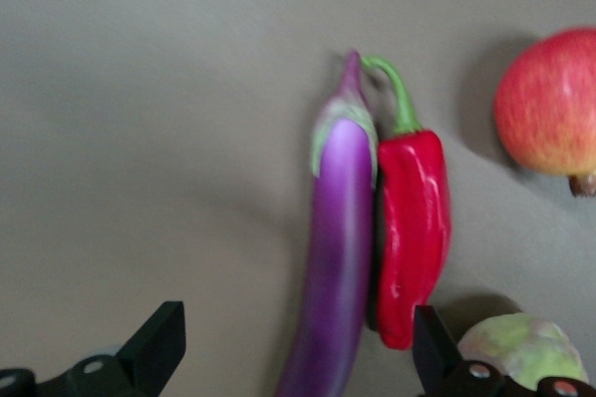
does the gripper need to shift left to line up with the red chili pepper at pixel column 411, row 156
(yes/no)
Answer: no
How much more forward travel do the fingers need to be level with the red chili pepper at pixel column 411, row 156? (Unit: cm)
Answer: 5.1
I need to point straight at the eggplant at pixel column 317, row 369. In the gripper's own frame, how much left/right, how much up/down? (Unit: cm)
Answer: 0.6 to the right, then 5.4 down
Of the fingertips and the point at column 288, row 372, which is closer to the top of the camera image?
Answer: the fingertips
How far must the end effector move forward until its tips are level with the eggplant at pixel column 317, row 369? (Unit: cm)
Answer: 5.9
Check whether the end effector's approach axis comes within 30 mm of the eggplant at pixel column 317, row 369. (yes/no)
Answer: no
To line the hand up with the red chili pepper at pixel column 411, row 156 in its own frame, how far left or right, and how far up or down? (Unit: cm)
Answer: 5.7 to the right, then 7.1 up
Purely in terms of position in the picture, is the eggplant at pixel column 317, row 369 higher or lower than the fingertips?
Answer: lower
